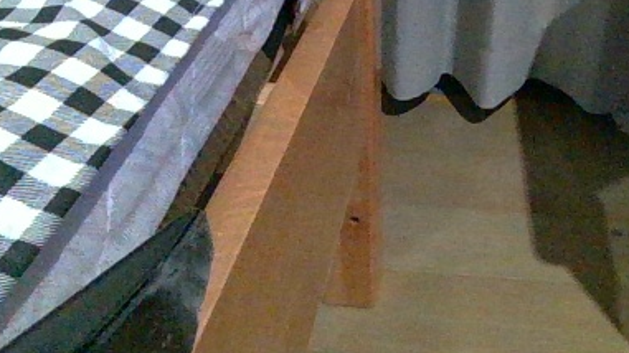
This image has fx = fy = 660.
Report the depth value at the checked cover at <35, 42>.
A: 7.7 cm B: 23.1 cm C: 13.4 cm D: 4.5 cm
B: 23.1 cm
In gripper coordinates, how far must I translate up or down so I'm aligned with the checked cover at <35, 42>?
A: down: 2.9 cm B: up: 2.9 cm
A: down: 2.9 cm
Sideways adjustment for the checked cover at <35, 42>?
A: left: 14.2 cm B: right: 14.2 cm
A: left: 14.2 cm
